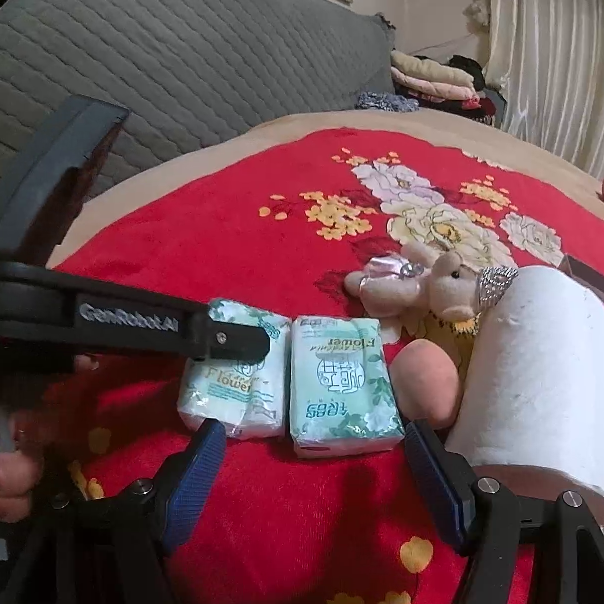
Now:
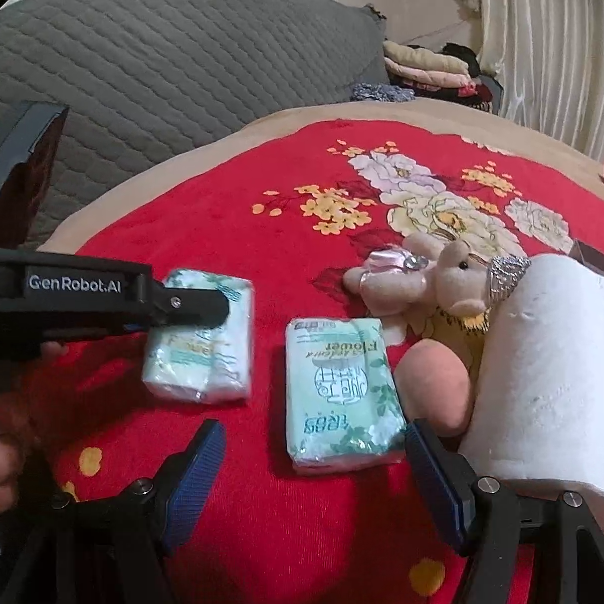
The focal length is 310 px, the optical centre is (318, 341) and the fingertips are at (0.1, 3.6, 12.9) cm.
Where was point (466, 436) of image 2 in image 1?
[454, 427]
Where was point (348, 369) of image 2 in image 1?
[348, 362]
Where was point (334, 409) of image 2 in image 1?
[333, 397]
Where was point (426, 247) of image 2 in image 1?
[423, 256]
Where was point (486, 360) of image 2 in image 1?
[474, 360]
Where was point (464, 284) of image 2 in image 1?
[455, 292]
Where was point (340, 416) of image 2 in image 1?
[339, 403]
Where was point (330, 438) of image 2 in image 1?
[329, 422]
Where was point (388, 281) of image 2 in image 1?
[386, 286]
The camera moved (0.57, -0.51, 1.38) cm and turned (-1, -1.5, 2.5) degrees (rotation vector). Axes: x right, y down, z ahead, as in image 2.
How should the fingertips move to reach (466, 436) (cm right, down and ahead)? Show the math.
Same point in image 1: (454, 427)
Lens distortion: too large to triangulate
Depth: about 11.4 cm
Right of the camera: about 6.2 cm
Down from the camera: about 4.0 cm
From the fingertips = (right, down, depth) - fingertips = (6.2, 4.0, 11.4) - (0.1, 3.6, 12.9) = (6.1, 0.4, -1.5) cm
Between the fingers? no
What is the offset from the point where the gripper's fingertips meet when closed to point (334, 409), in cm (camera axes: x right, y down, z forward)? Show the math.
Same point in image 1: (333, 397)
Lens distortion: small
With the camera's turn undone = (333, 397) rotated by (1, 1.5, -2.5) degrees = (343, 391)
Shift in y = 391 - 409 = -18 px
Pixels from centre = 391 - 341 = 50 px
Depth = (focal length * move down - pixels from centre * move ahead) / shift = (310 * (-0.51) - 50 * 1.38) / (-18) = (-158.1 - 69) / (-18) = -227.1 / (-18) = 12.6 cm
Right of the camera = (x - centre x) * depth / focal length = (334 - 318) * 12.6 / 310 = 0.7 cm
Down from the camera = (y - centre y) * depth / focal length = (409 - 341) * 12.6 / 310 = 2.8 cm
From the fingertips = (right, down, depth) - fingertips = (0.7, 2.8, 12.6) - (0.1, 3.6, 12.9) = (0.6, -0.8, -0.3) cm
Between the fingers? yes
